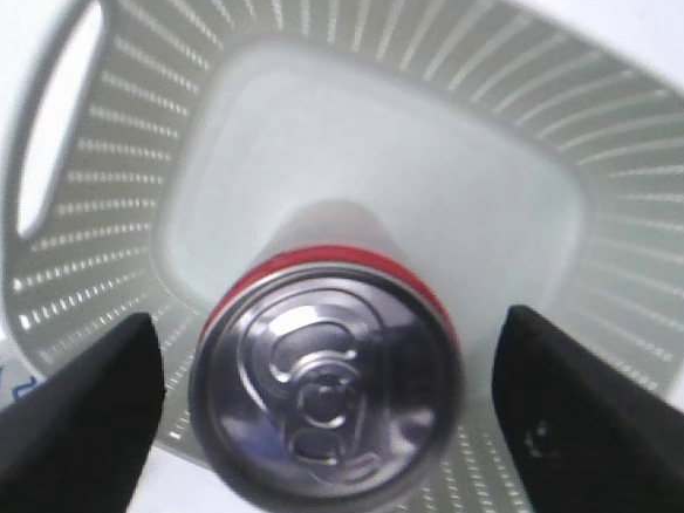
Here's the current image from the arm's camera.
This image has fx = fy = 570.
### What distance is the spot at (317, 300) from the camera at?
103 mm or so.

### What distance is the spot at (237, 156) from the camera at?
247 mm or so.

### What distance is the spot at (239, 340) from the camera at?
104 mm or so.

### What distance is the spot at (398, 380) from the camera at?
105 mm or so.

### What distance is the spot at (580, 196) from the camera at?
248 mm or so.

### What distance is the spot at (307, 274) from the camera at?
102 mm or so.

